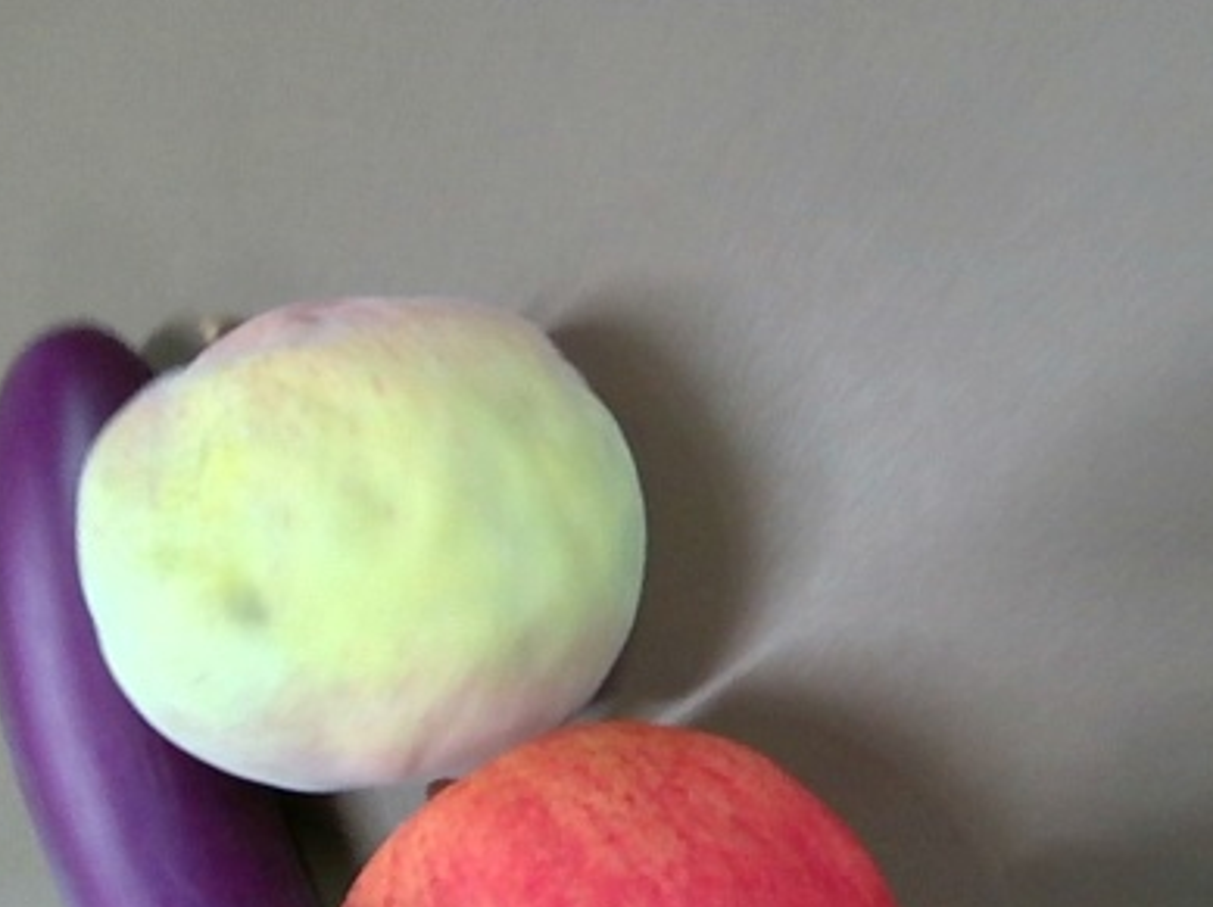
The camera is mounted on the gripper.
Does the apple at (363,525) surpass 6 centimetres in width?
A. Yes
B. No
A.
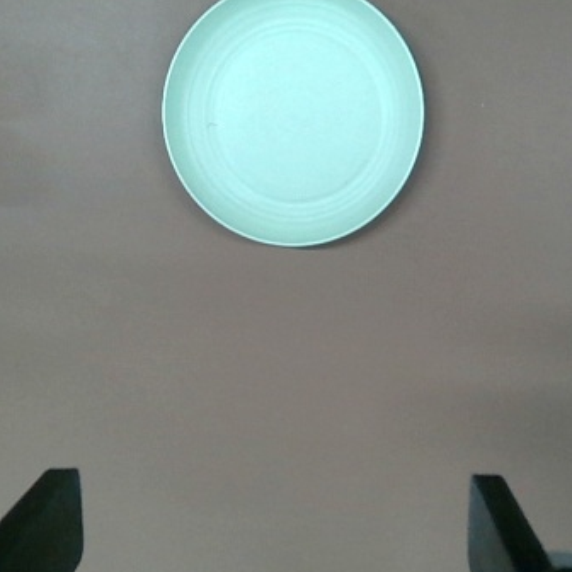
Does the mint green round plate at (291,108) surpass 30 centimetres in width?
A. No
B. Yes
A.
